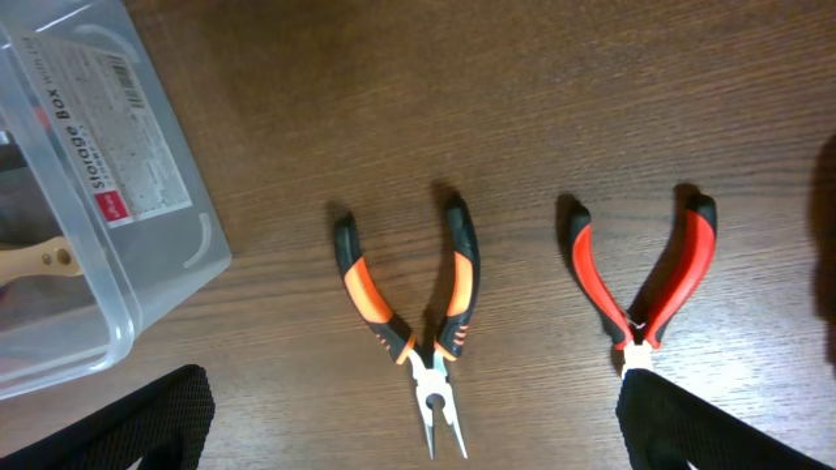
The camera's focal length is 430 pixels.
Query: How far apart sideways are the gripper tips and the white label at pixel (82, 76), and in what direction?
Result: Something like 14.9 cm to the left.
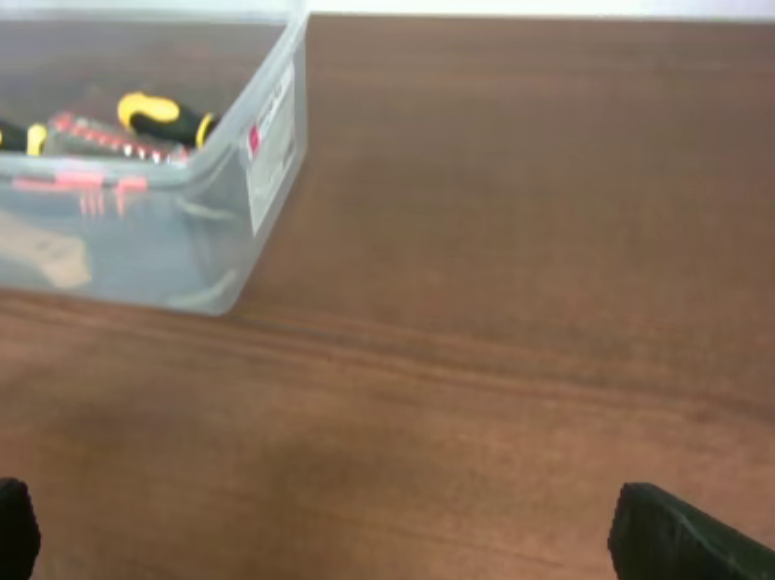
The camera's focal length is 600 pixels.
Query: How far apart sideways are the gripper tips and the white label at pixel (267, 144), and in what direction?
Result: Something like 3.0 cm to the left.
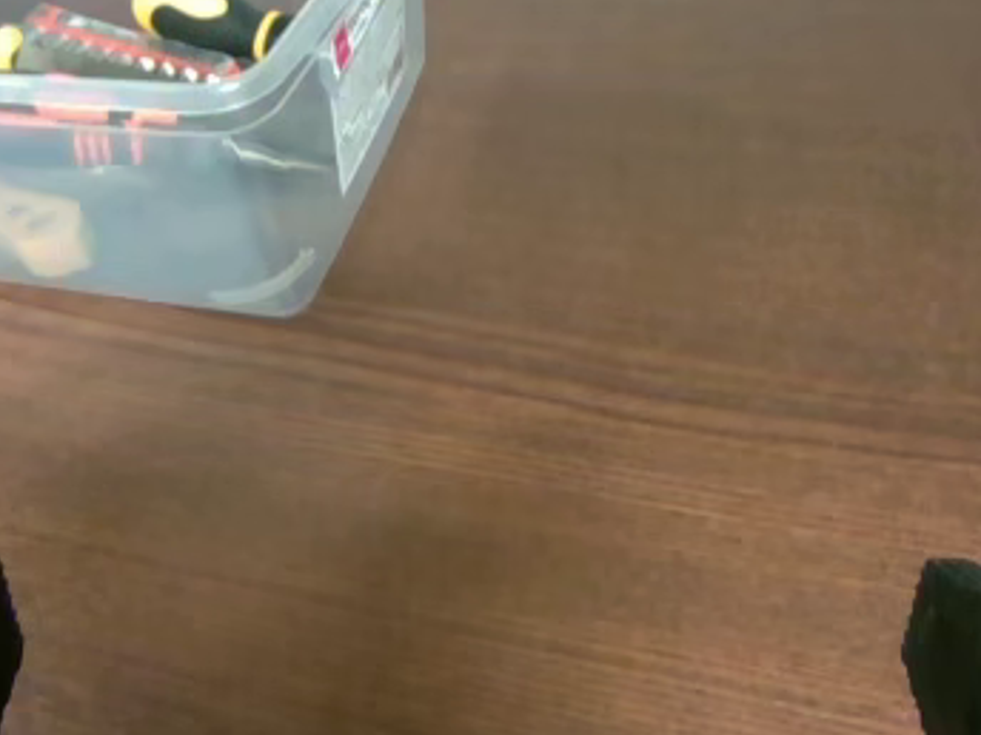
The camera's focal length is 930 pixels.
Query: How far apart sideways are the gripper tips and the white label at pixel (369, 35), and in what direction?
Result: Something like 3.2 cm to the left.
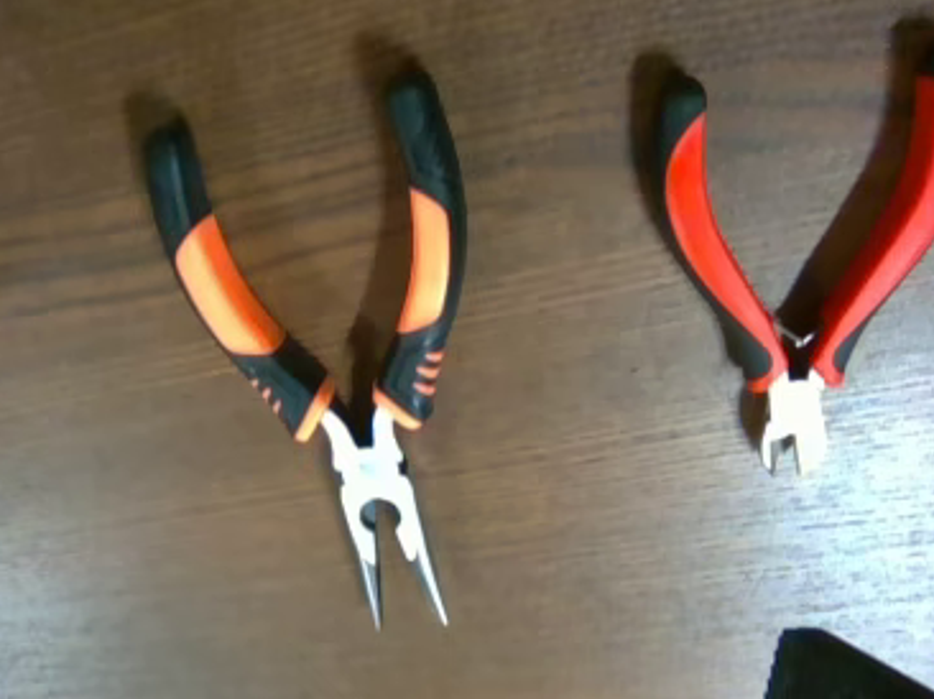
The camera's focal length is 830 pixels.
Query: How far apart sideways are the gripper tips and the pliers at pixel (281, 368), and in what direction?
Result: Something like 2.4 cm to the left.
